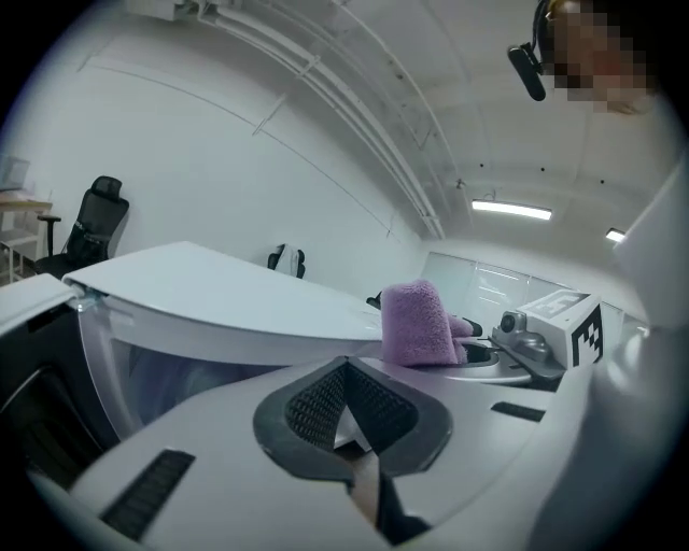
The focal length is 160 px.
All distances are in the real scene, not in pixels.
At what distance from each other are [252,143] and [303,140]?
600mm

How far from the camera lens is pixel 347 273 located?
2473 millimetres

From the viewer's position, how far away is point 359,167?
214.2 centimetres

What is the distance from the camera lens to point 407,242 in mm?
3325

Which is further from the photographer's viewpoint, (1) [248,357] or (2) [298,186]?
(2) [298,186]

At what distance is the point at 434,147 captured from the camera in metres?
2.122

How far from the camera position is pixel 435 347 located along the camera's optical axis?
97mm

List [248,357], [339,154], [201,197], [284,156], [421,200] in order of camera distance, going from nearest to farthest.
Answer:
1. [248,357]
2. [201,197]
3. [284,156]
4. [339,154]
5. [421,200]

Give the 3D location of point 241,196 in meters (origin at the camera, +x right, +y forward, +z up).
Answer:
(-1.021, 1.370, 0.816)

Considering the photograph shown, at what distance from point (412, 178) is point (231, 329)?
2705 mm

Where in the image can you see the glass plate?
(162, 366)

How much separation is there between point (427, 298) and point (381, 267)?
115.59 inches

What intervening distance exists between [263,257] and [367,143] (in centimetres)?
189.7

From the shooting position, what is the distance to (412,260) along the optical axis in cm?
363.7

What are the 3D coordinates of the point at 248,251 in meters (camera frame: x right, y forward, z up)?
(-1.001, 1.546, 0.278)

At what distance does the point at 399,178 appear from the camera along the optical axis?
82.99 inches

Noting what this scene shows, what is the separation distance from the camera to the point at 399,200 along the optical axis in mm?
2882

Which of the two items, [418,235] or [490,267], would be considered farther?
[418,235]
